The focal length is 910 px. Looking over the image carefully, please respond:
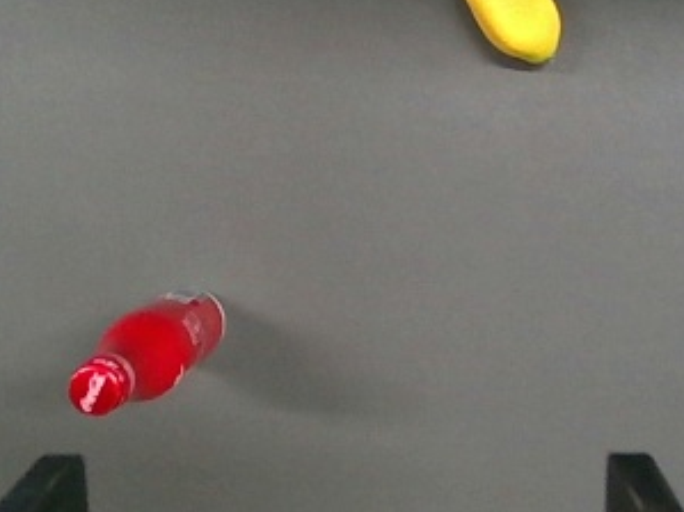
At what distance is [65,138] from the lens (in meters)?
0.645

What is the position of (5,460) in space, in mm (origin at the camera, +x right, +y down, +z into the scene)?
(-248, 149, 712)

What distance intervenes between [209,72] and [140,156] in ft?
0.252

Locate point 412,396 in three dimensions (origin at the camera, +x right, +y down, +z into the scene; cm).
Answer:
(5.0, 9.9, 65.2)

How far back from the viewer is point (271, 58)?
0.626 meters

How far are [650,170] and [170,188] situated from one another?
33.5 centimetres

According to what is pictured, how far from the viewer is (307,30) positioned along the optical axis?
2.037 ft

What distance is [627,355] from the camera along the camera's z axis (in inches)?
25.04

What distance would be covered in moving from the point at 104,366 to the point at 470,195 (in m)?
0.269

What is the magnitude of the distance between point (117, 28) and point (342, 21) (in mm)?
157

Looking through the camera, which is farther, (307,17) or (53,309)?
(53,309)

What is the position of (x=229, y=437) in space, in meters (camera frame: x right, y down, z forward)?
(-0.079, 0.128, 0.668)

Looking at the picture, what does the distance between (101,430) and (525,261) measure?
0.328 metres

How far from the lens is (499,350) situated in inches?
25.29

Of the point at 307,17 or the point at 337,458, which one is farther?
the point at 337,458

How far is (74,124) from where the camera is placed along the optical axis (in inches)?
25.34

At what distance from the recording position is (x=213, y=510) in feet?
2.227

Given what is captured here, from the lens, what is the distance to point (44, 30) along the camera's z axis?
0.636 meters

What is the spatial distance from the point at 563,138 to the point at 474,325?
0.145m

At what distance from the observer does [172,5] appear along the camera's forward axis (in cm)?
62.5
